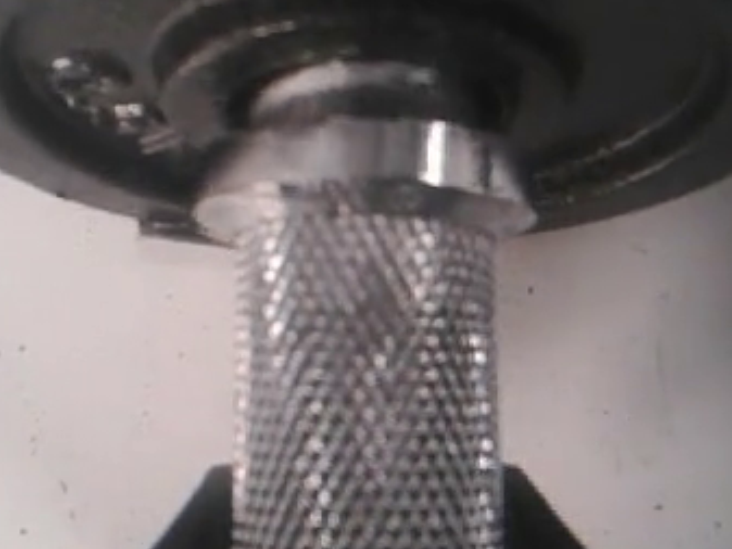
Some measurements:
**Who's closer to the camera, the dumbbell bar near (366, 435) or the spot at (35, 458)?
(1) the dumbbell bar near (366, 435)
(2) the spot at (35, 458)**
(1) the dumbbell bar near (366, 435)

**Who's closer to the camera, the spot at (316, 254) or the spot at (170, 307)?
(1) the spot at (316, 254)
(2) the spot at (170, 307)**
(1) the spot at (316, 254)

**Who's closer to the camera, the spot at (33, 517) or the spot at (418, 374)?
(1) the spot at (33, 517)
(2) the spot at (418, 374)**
(2) the spot at (418, 374)

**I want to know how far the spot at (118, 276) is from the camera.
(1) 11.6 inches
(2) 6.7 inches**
(2) 6.7 inches

